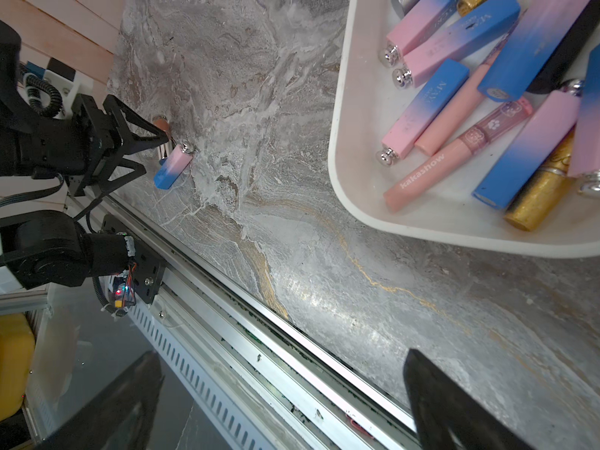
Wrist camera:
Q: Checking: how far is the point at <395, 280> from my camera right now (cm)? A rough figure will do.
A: 22 cm
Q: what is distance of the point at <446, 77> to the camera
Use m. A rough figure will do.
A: 0.19 m
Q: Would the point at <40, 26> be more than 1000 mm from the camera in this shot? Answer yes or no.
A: no
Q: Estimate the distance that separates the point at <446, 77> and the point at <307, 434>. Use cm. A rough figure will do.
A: 32 cm
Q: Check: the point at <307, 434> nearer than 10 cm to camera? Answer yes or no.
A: no
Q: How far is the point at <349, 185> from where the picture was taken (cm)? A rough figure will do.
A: 20 cm
